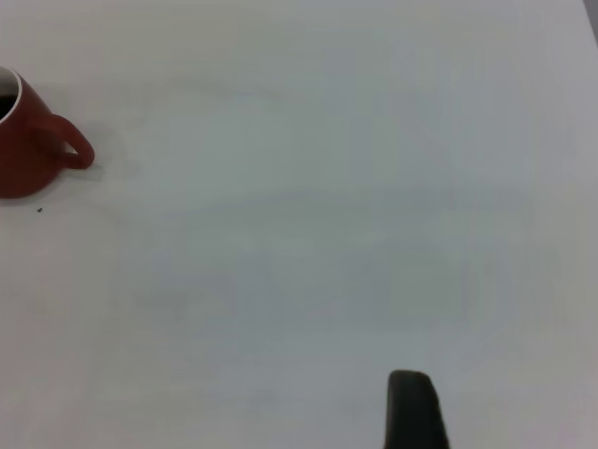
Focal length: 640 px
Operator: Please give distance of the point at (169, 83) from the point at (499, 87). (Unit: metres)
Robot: 0.316
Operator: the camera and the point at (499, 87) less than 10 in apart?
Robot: no
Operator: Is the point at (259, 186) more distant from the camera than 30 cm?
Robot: yes
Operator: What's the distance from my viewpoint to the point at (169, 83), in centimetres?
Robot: 63.2
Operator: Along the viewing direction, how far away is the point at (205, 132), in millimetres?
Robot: 601
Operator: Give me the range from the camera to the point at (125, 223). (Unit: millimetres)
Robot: 555
